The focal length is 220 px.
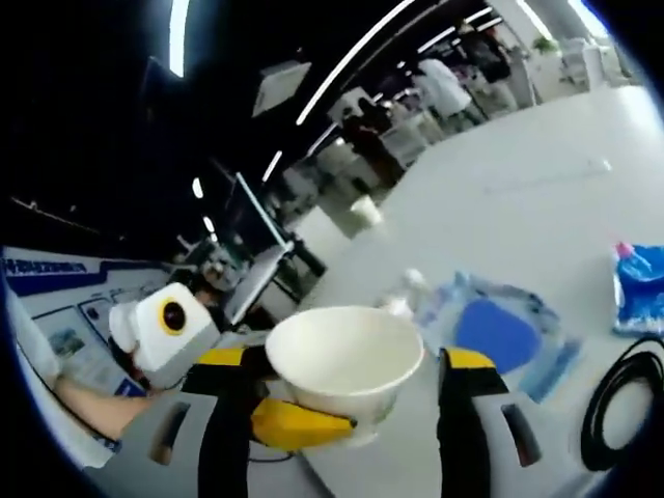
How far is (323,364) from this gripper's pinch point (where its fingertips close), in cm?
4.0

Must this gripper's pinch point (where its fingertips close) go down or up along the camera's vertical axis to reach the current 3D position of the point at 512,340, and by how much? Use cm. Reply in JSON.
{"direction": "down", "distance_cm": 3.3}

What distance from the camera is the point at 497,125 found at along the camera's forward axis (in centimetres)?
58.2

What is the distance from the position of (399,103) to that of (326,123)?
1.812 m

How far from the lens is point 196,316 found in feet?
0.474

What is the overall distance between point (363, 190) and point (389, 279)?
4.246 meters

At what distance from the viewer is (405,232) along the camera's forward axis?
0.517 meters

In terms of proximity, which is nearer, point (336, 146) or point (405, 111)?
point (405, 111)

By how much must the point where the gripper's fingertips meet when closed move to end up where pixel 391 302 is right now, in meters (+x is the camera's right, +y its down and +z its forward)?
(0.054, 0.011, 0.155)

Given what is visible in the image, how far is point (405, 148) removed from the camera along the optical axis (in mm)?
2476

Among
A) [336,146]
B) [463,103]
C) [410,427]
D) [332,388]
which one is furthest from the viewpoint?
[336,146]

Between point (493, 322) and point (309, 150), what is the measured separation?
4.755 metres

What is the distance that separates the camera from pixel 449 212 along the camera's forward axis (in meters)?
0.440

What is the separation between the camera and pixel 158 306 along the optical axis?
11.3 cm

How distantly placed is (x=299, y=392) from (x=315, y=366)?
0.053ft

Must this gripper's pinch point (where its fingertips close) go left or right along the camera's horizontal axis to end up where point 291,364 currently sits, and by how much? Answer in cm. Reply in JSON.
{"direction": "left", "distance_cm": 3.4}

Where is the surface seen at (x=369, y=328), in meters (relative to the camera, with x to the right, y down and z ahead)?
(0.015, 0.042, 0.116)

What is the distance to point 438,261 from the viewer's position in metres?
0.355

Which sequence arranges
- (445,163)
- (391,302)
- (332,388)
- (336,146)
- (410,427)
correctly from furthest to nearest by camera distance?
1. (336,146)
2. (445,163)
3. (391,302)
4. (410,427)
5. (332,388)

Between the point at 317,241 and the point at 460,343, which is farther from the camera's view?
the point at 317,241

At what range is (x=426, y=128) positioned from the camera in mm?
2865

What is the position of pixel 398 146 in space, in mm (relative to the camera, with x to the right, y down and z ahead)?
(718, -1352, 2503)

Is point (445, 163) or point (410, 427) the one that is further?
point (445, 163)

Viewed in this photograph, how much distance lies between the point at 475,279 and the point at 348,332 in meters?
0.214

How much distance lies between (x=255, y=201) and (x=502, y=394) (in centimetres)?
58.3

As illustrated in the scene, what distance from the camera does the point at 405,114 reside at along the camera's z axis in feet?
9.137

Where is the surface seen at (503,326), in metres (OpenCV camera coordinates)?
(0.172, 0.078, 0.178)
